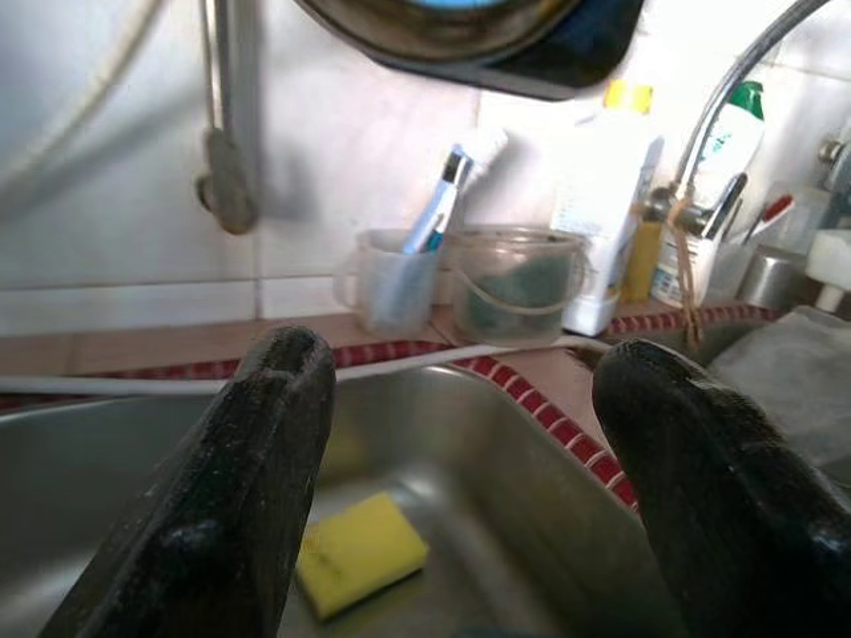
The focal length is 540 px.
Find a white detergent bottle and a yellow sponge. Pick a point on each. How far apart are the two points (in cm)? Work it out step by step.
White detergent bottle: pixel (607, 166), depth ≈ 46.6 cm
Yellow sponge: pixel (364, 548), depth ≈ 41.9 cm
Offset in the image plane ≈ 37.6 cm
Depth offset = 46.6 - 41.9 = 4.7 cm
Straight-line distance = √(offset in the image plane² + depth offset²) = √(37.6² + 4.7²) = 37.9 cm
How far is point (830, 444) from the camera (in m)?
0.54
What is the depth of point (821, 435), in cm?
55.3
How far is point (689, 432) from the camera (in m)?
0.07
